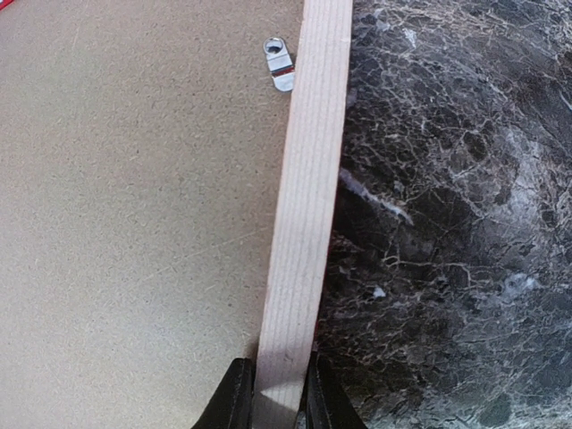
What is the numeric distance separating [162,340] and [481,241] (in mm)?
122

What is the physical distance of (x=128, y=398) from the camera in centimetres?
11.1

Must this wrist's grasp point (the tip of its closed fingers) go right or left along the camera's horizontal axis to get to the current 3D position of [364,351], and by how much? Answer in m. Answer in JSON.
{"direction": "right", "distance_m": 0.030}

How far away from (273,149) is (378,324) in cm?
7.0

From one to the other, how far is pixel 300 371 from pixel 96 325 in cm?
8.8

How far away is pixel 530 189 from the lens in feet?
0.281

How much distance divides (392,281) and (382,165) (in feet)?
0.130

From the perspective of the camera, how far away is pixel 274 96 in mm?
100

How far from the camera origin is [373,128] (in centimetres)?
9.9

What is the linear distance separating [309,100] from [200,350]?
0.094 m

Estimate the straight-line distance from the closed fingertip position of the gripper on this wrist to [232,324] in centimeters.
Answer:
2.3

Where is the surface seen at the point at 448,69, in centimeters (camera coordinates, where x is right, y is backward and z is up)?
(6.3, -9.3, 5.4)

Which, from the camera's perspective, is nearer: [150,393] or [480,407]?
[480,407]

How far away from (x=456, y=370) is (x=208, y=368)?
9.3 cm

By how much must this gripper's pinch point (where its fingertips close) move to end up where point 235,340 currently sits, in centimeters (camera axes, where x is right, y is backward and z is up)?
(-1.6, -0.9, 0.7)

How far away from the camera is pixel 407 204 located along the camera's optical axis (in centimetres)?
9.7

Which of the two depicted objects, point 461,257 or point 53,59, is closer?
point 461,257

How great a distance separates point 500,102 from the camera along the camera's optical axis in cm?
8.8

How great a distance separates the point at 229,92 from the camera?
10.2 cm

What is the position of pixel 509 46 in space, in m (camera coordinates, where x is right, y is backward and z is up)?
(0.094, -0.086, 0.069)

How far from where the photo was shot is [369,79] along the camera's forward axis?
0.327 ft

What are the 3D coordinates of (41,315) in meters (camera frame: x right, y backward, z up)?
(-0.122, -0.120, -0.052)

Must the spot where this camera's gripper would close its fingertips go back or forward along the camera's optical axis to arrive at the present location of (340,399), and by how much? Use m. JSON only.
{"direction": "back", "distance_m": 0.029}

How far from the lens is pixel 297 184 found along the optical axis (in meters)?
0.089

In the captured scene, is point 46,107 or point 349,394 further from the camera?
point 46,107
